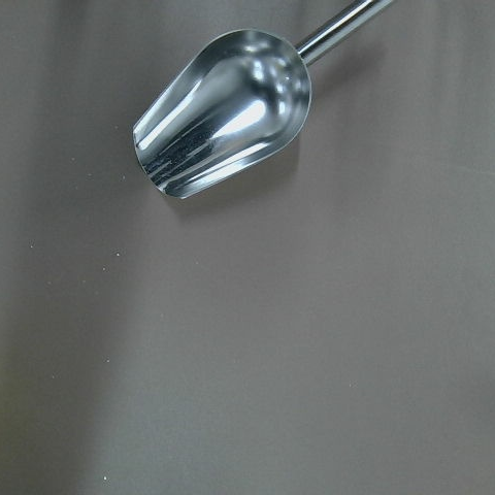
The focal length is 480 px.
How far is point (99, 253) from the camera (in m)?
0.391
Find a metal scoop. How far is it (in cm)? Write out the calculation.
Position in the image: (236, 105)
Opposite edges: (215, 40), (303, 119)
Size in pixels = sqrt((303 - 215)^2 + (119 - 40)^2) = 118 px
Real size: about 9.0 cm
Depth = focal length * real size / size in pixels = 480 * 9.0 / 118 = 36.6 cm
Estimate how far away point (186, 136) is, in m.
0.375
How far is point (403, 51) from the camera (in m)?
0.405
